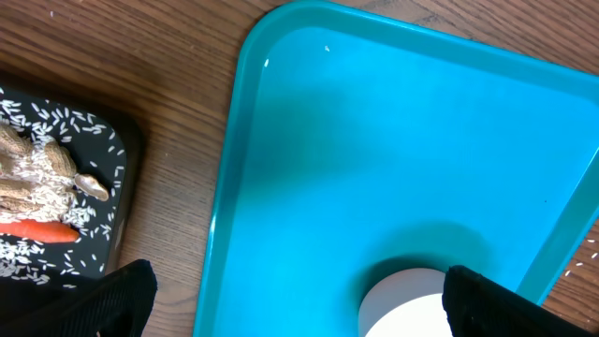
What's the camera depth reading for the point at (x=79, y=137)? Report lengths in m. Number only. 0.216
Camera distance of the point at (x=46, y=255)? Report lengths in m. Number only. 0.246
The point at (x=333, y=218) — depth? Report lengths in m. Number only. 0.252
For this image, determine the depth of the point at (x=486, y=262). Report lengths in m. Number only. 0.275
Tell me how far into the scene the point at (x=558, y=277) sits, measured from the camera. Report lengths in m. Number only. 0.266
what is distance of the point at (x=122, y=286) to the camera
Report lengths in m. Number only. 0.078
